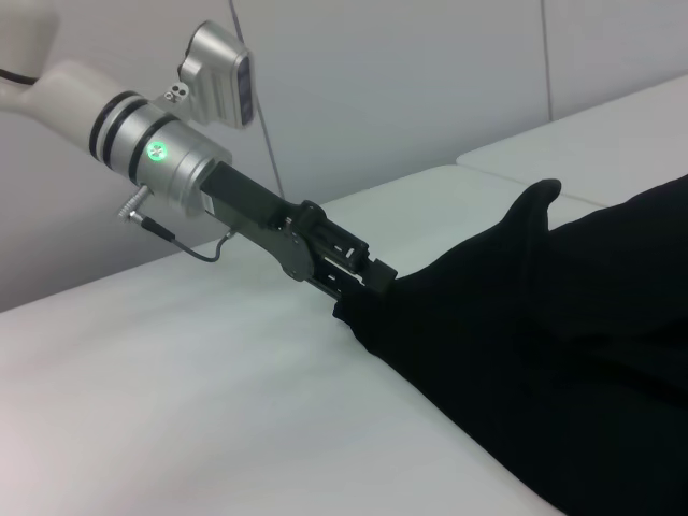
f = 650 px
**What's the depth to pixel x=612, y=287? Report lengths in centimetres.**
46.1 centimetres.

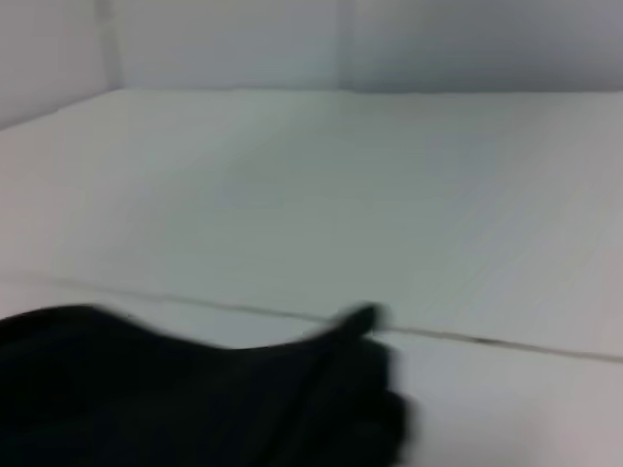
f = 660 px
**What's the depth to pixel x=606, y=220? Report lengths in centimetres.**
47.3 centimetres.

